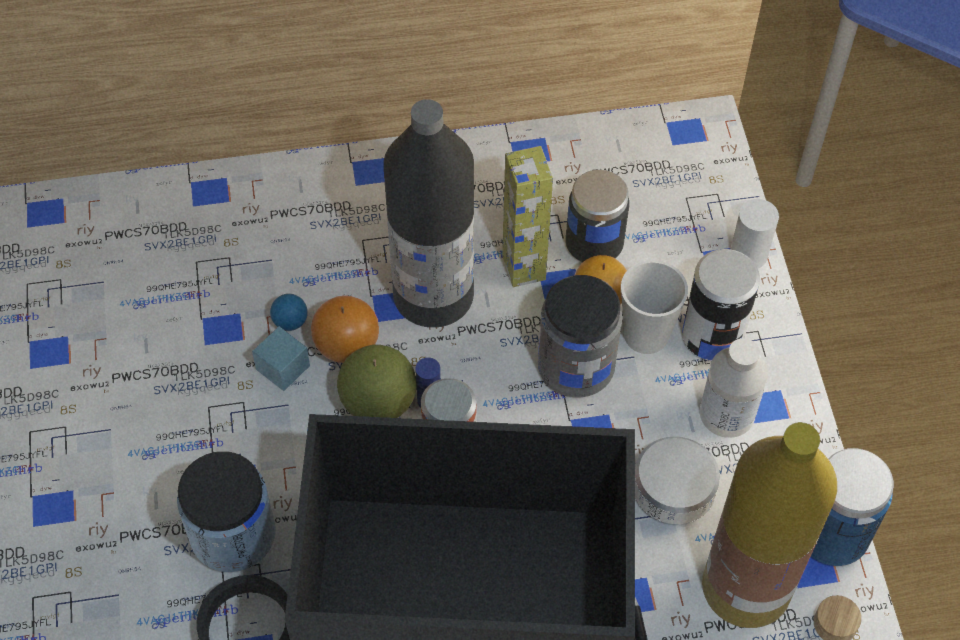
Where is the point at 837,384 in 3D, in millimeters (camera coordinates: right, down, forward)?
(583, 105, 2648)

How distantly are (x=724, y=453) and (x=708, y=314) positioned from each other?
0.475ft

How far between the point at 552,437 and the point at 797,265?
1.38m

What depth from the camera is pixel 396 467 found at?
156.3 centimetres

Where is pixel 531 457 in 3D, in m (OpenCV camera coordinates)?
(0.049, 0.130, 1.530)

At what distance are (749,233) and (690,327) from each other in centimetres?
12.5

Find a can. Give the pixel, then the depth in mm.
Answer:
(720, 302), 1623 mm

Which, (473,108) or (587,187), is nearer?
(587,187)

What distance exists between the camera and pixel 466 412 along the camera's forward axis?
1538 mm

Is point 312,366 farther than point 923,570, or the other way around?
point 923,570

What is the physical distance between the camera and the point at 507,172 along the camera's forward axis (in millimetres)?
1647

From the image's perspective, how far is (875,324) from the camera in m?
2.71

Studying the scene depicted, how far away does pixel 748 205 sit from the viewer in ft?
5.70

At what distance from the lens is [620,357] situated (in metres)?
1.73

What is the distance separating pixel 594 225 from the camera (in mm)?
1719

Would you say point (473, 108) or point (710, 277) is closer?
point (710, 277)

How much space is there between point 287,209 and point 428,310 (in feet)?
0.74

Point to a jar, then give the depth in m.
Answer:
(597, 215), 1.706 m

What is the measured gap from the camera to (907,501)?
2.54 m
